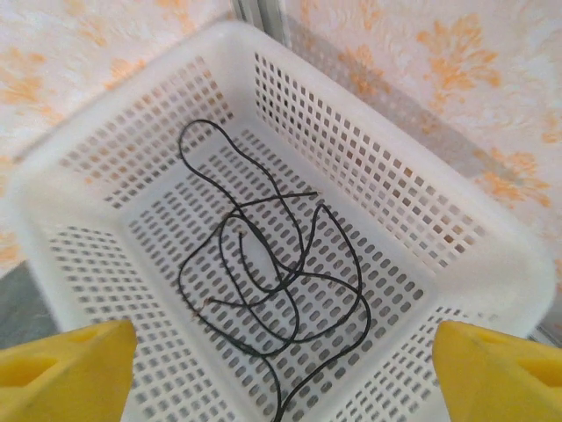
what is distance of pixel [83, 392] to the camera
[m] Round it.
=> 0.07
How far does the camera sit from pixel [509, 221], in m? Round it.
=> 0.21
Is it the case that pixel [388, 164] lies farther from the camera than pixel [168, 265]? (yes/no)
=> no
If I'm looking through this camera, how far away is pixel [125, 221], in m? Round it.
=> 0.37
What's the range from the camera to pixel [205, 50], in m? Round it.
=> 0.32
Does pixel [268, 130] sit beyond the 0.72 metres mark from the camera? (yes/no)
=> no
